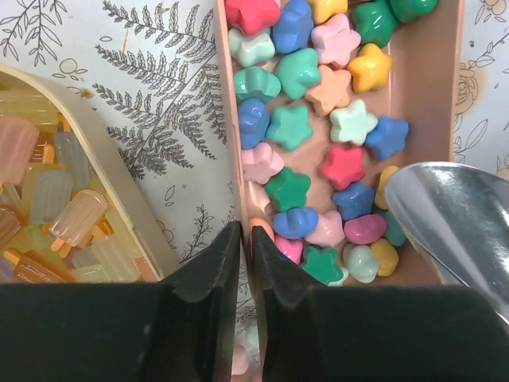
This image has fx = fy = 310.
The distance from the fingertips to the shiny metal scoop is 85 mm.
